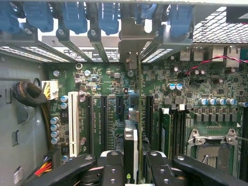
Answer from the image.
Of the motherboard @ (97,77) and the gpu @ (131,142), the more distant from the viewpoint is the motherboard.
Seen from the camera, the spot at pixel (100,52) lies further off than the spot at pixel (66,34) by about 4.3 centimetres.
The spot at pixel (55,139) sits 20.5 centimetres from the camera.
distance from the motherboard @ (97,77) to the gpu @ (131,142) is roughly 11.5 centimetres
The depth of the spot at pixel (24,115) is 16.3 centimetres.
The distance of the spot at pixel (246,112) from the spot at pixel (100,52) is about 22.3 centimetres.
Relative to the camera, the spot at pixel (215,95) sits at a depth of 21.6 centimetres.
